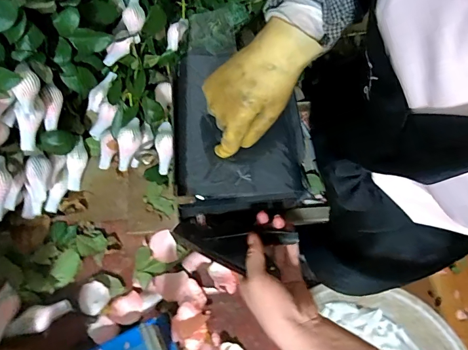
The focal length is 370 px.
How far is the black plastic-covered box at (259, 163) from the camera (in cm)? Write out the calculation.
Edge pixels: (223, 54), (223, 213)
Real span: about 21.2 cm
Apparent span = 213 - 54 = 159 px
Depth = focal length * real span / apparent span = 370 * 21.2 / 159 = 49.3 cm
